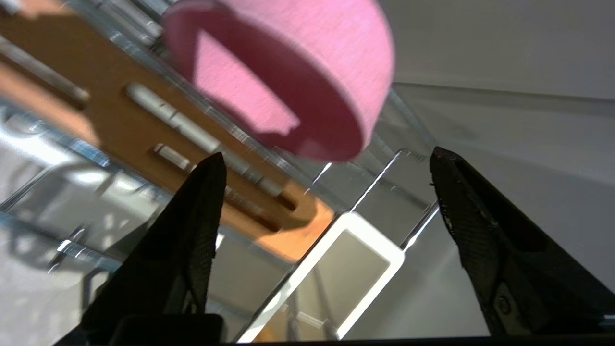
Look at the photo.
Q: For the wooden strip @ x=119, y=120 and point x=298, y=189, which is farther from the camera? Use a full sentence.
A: Between point x=298, y=189 and the wooden strip @ x=119, y=120, the one that lies farther from the camera is point x=298, y=189.
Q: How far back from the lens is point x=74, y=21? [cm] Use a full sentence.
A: Relative to the camera, point x=74, y=21 sits at a depth of 11.9 cm.
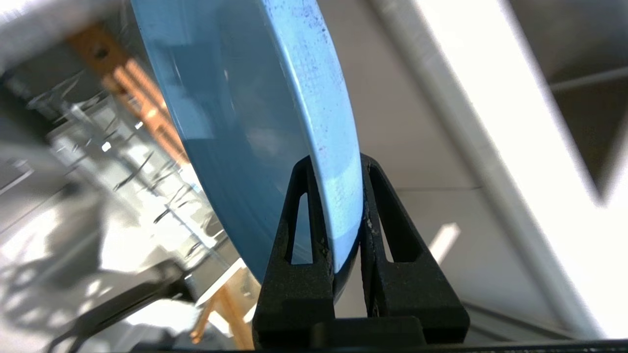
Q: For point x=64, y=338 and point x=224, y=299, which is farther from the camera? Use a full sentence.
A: Between point x=224, y=299 and point x=64, y=338, the one that lies farther from the camera is point x=64, y=338.
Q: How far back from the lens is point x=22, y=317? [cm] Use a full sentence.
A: Relative to the camera, point x=22, y=317 sits at a depth of 80.0 cm.
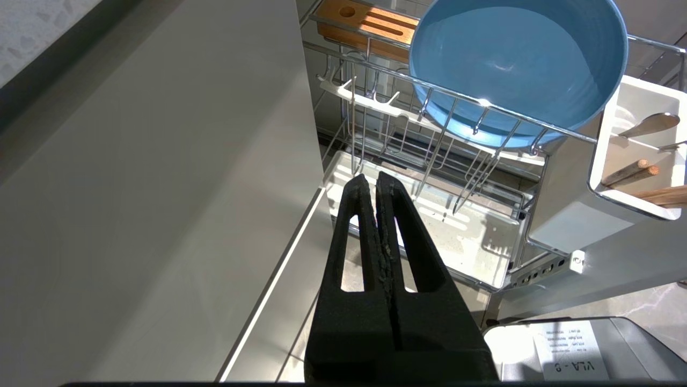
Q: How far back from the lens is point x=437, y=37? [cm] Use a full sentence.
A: Relative to the camera, point x=437, y=37 sits at a depth of 38.2 cm.
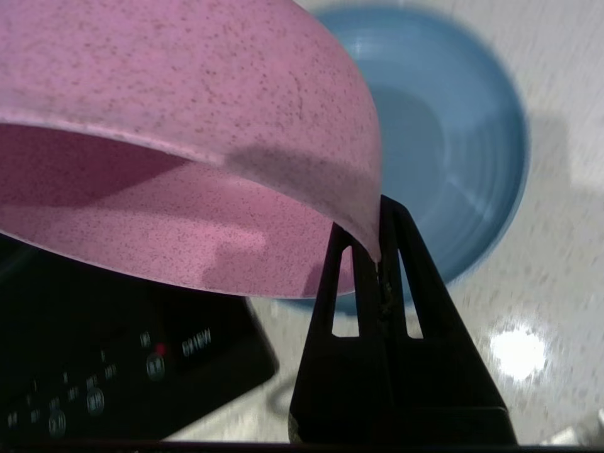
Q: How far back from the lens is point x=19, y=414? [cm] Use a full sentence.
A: Relative to the camera, point x=19, y=414 sits at a depth of 28.8 cm.
